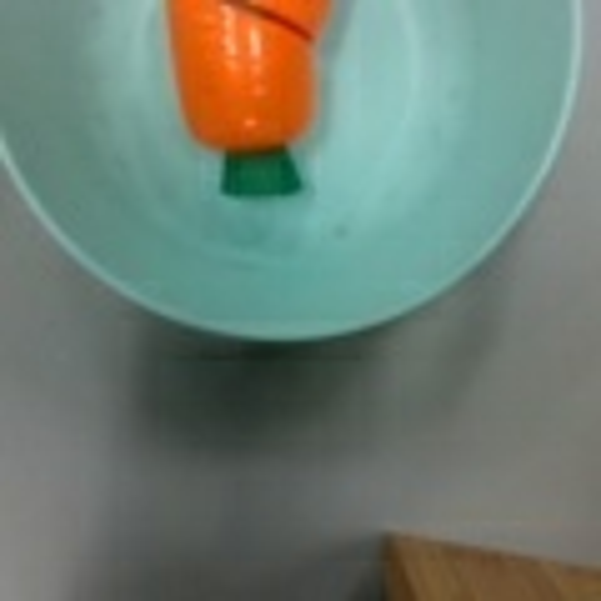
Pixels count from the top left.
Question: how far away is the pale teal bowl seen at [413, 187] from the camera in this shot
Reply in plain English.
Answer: The distance between the lens and the pale teal bowl seen at [413, 187] is 208 millimeters.

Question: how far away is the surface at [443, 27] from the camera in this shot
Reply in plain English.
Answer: The distance between the lens and the surface at [443, 27] is 203 millimeters.

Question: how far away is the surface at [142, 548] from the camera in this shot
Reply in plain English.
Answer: The distance between the lens and the surface at [142, 548] is 232 millimeters.

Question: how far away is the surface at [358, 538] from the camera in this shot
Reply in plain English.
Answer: The distance between the lens and the surface at [358, 538] is 235 millimeters.

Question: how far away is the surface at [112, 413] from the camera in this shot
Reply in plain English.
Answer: The distance between the lens and the surface at [112, 413] is 225 millimeters.

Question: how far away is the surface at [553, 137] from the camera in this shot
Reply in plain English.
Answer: The distance between the lens and the surface at [553, 137] is 170 millimeters.

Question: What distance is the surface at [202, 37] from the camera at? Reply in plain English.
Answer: The depth of the surface at [202, 37] is 175 millimeters.

